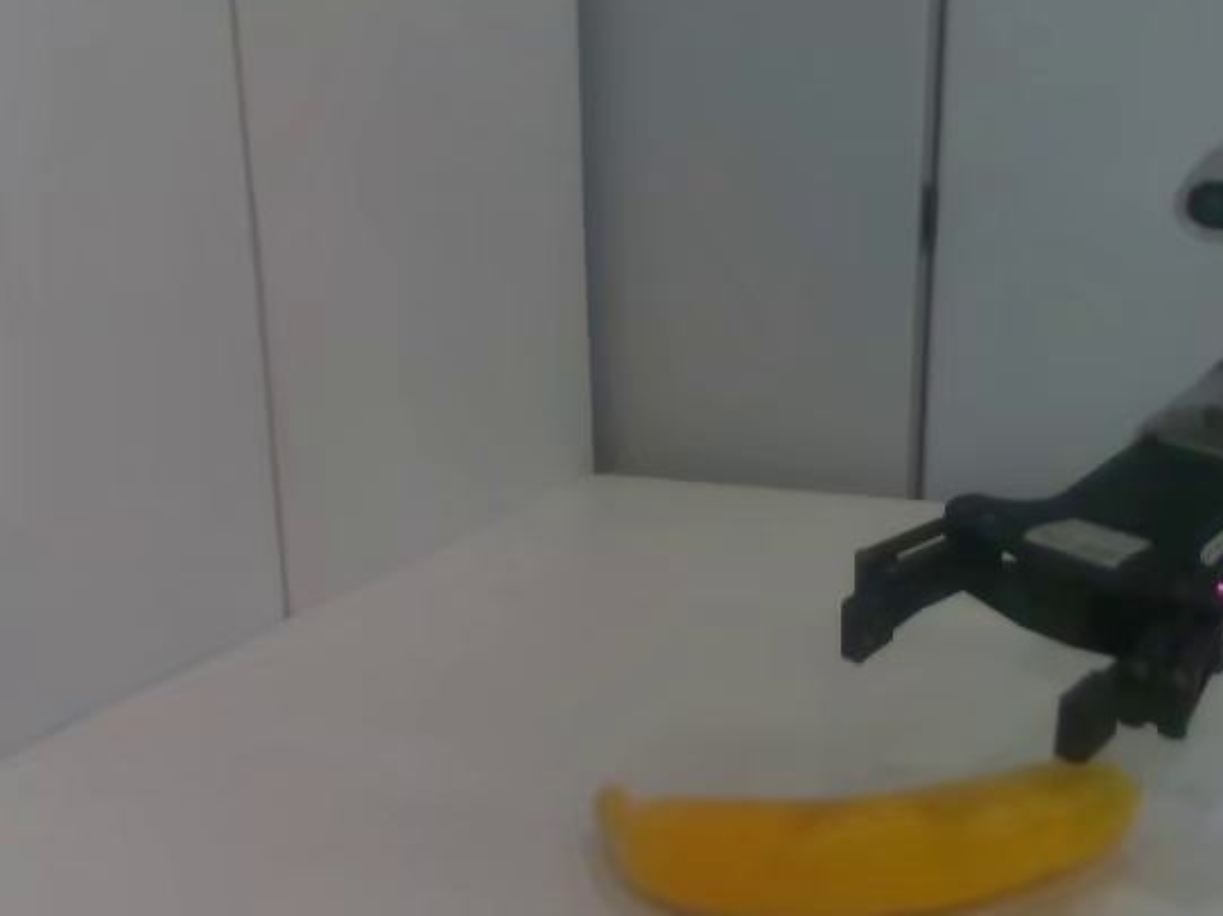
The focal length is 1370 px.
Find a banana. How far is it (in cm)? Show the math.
Location: (946, 847)
Opposite edges: (616, 863), (1124, 834)
Span in pixels = √((1124 − 616)² + (863 − 834)²) = 509 px
Physical span ≈ 17.1 cm
Distance from the camera = focal length × physical span ÷ span in pixels = 1370 × 17.1 ÷ 509 = 46.0 cm
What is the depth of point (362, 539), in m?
0.81
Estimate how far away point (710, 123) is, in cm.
97.9
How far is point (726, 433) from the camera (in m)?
1.03
